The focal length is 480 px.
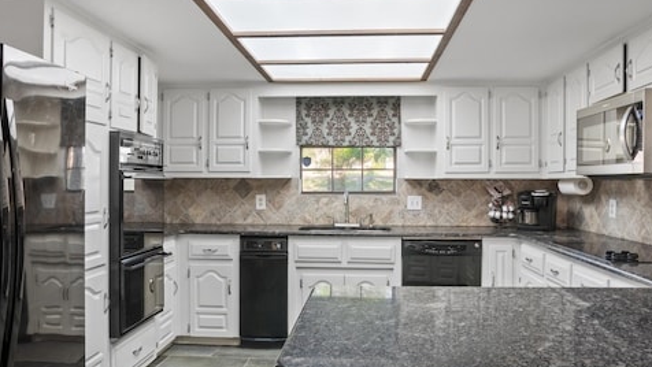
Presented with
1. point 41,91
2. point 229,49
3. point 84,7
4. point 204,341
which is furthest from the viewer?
point 204,341

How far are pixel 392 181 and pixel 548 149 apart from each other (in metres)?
1.38

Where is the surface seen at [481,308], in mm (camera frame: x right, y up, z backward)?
(467, -375, -1406)

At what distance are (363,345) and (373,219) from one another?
3.34 meters

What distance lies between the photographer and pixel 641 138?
2340 millimetres

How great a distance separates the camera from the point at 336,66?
349 cm

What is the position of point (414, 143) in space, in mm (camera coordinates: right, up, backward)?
(813, 370, -4326)

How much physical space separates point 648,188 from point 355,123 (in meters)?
2.32

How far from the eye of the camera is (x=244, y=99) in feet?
13.5

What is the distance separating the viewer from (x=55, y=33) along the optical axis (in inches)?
90.3

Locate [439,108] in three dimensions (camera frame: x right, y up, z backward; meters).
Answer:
(0.98, 0.64, -4.08)

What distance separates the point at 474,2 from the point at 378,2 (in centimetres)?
46

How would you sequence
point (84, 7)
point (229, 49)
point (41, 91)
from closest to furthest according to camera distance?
point (41, 91) < point (84, 7) < point (229, 49)

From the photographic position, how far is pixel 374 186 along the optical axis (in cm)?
448

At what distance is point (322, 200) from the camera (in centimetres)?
446

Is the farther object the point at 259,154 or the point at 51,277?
the point at 259,154

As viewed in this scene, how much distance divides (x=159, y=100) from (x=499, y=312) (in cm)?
360

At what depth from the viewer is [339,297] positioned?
1558mm

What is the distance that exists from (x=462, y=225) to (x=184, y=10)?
9.98 feet

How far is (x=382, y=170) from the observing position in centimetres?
448

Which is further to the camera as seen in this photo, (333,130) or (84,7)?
(333,130)

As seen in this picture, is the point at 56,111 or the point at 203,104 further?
the point at 203,104

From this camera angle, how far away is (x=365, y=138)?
4.33 m
